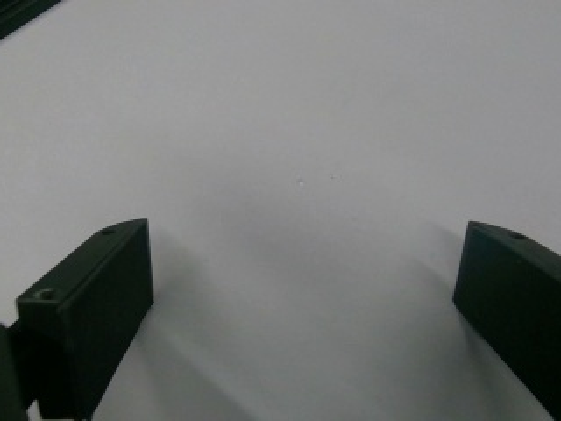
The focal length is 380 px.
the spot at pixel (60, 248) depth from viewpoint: 10.7 cm
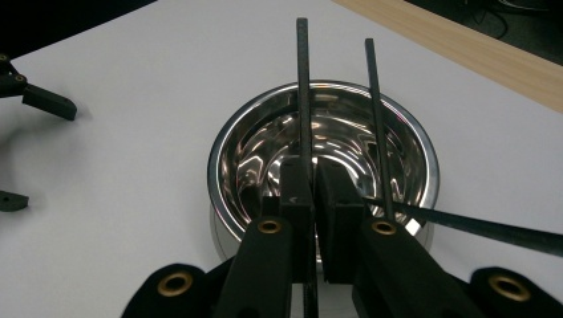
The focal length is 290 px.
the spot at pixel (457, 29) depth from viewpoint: 35.5 cm
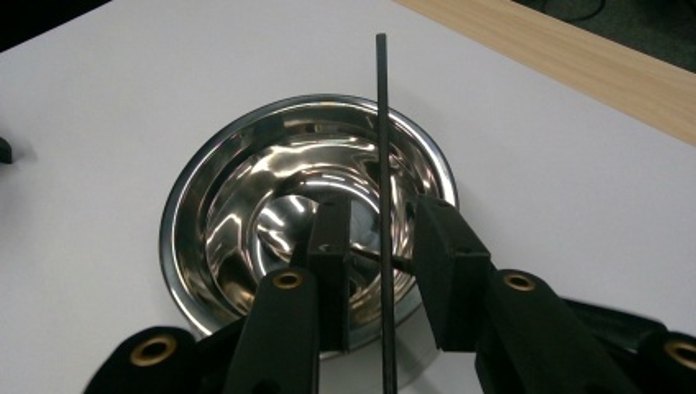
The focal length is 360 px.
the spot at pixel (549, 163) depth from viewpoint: 22.3 cm
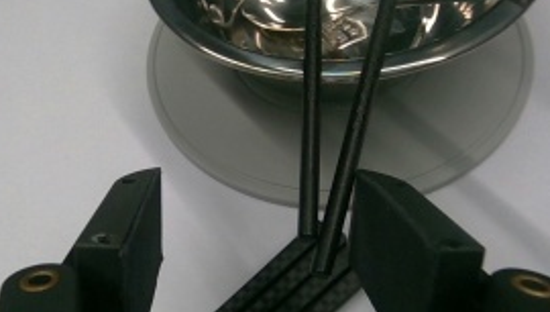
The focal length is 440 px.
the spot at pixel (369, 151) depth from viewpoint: 17.0 cm
